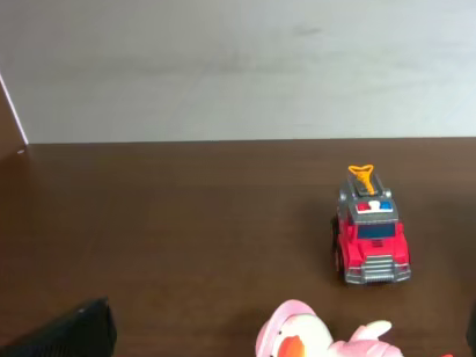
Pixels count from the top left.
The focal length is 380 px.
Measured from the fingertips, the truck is two hundred forty-three millimetres away.
